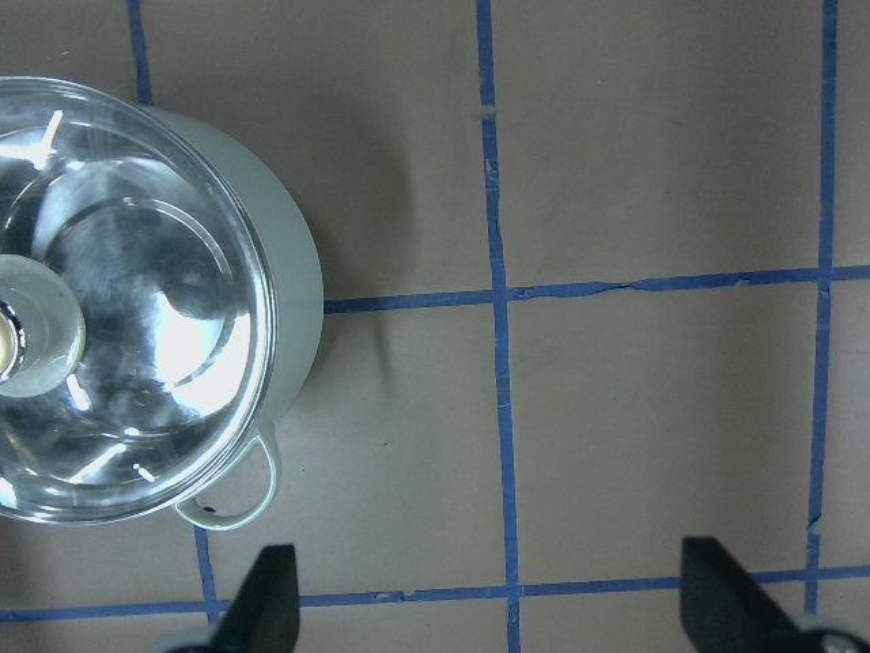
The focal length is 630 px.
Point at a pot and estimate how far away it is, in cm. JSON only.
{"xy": [161, 286], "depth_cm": 42.6}
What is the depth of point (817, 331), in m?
0.46
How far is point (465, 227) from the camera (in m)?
0.45
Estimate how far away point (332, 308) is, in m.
0.46
